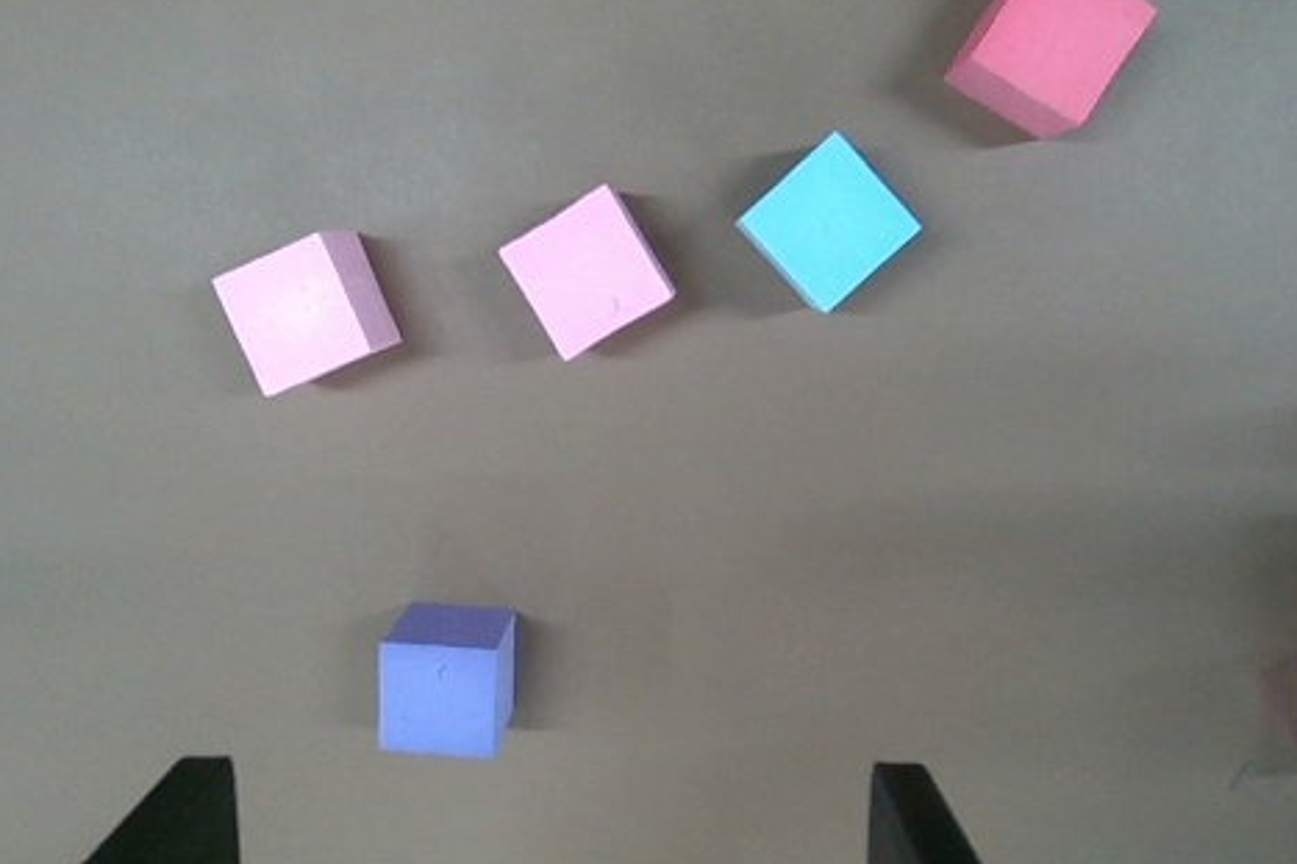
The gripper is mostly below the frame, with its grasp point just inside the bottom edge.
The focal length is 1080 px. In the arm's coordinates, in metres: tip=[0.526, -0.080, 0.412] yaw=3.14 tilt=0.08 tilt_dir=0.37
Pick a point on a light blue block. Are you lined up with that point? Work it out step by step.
Light blue block: pixel (829, 223)
Spot straight below the gripper: (658, 442)
Error right in the picture ≈ 0.083 m
Error up in the picture ≈ 0.110 m
Picture right, in the arm's axes = (cos(yaw), sin(yaw)) = (cos(3.14), sin(3.14)) = (-1.000, 0.002)
Picture up, in the arm's axes = (-sin(yaw), cos(yaw)) = (-0.002, -1.000)
Move = error right · picture right + error up · picture up = 0.083 · (-1.000, 0.002) + 0.110 · (-0.002, -1.000) = (-0.083, -0.110) m
Target = tip + move = (0.526, -0.080) + (-0.083, -0.110) = (0.443, -0.190) m
Distance to move = √((-0.083)² + (-0.110)²) = 0.138 m
Lined up (within 0.02 m)? 0.138 ≥ 0.02, so no
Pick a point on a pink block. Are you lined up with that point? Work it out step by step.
Pink block: pixel (1059, 29)
Spot straight below the gripper: (658, 442)
Error right in the picture ≈ 0.184 m
Error up in the picture ≈ 0.193 m
Picture right, in the arm's axes = (cos(yaw), sin(yaw)) = (cos(3.14), sin(3.14)) = (-1.000, 0.002)
Picture up, in the arm's axes = (-sin(yaw), cos(yaw)) = (-0.002, -1.000)
Move = error right · picture right + error up · picture up = 0.184 · (-1.000, 0.002) + 0.193 · (-0.002, -1.000) = (-0.184, -0.193) m
Target = tip + move = (0.526, -0.080) + (-0.184, -0.193) = (0.342, -0.273) m
Distance to move = √((-0.184)² + (-0.193)²) = 0.267 m
Lined up (within 0.02 m)? 0.267 ≥ 0.02, so no
